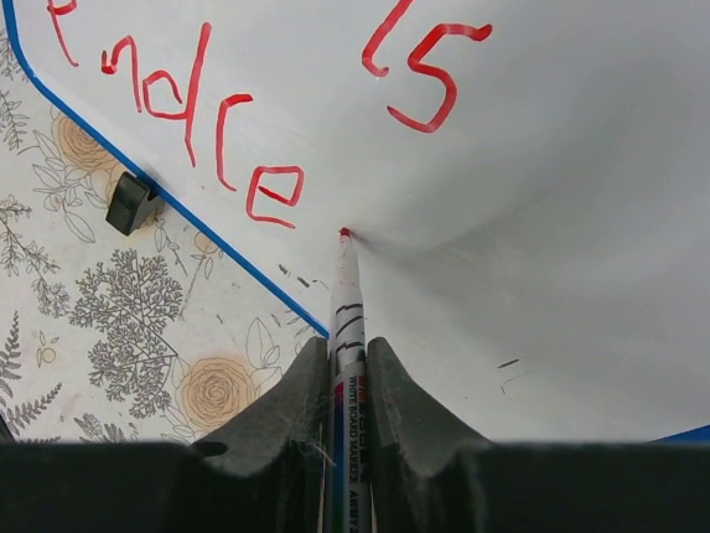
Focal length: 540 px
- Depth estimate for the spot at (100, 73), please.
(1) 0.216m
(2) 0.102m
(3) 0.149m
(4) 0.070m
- (1) 0.216m
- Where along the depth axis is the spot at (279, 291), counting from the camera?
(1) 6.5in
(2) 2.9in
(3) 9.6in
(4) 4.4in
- (3) 9.6in
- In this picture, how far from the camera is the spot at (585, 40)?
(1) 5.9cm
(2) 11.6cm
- (2) 11.6cm
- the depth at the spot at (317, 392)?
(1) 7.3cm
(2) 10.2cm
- (2) 10.2cm
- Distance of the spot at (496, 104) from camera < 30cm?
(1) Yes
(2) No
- (1) Yes
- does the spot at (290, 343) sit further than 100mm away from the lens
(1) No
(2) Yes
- (2) Yes
